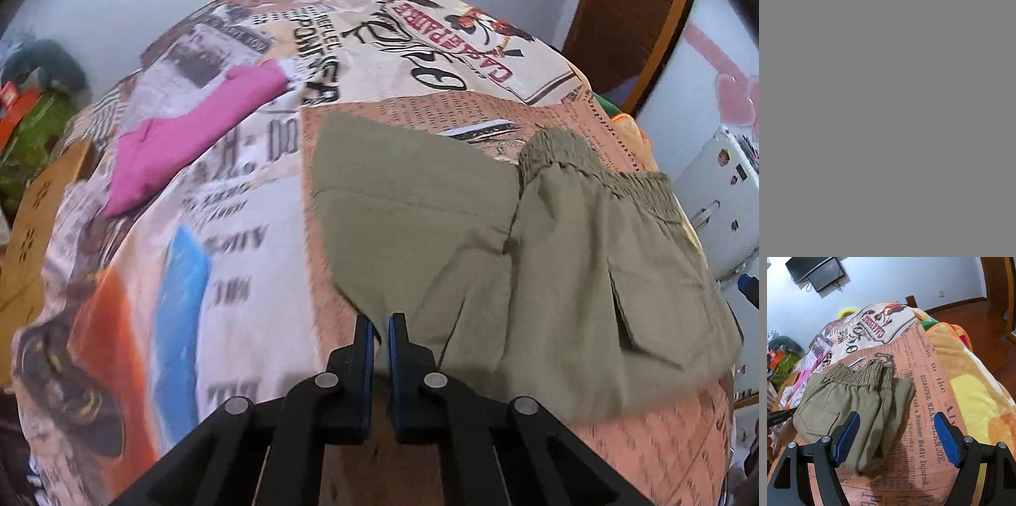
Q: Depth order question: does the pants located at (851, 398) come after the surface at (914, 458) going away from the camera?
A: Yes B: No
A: A
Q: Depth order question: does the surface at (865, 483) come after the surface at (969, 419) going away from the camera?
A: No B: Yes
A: A
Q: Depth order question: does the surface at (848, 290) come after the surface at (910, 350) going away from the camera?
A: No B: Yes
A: B
